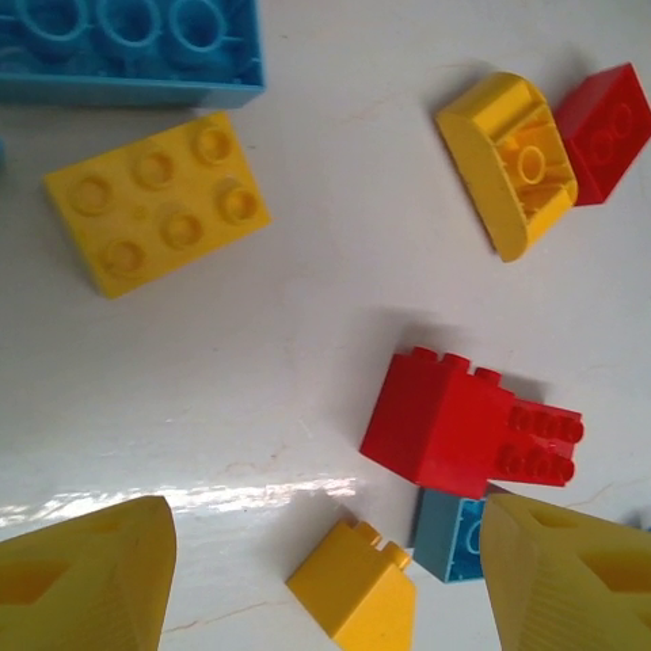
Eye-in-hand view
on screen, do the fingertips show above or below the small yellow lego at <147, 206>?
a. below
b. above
a
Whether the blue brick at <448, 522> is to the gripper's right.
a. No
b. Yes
b
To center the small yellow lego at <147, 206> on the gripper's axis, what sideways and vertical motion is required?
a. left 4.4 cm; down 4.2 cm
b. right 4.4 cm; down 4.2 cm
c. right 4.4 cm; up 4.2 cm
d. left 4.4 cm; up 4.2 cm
d
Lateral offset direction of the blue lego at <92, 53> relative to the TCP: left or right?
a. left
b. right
a
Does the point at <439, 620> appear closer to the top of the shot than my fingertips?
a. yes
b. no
b
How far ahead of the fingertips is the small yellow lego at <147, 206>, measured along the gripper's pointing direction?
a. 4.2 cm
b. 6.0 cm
b
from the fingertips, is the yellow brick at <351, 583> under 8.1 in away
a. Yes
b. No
a
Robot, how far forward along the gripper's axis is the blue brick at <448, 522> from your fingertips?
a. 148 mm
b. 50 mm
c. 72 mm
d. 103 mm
c
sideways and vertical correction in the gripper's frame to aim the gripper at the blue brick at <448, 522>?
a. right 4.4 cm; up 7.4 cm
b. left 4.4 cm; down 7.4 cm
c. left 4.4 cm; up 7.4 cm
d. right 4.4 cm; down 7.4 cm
d
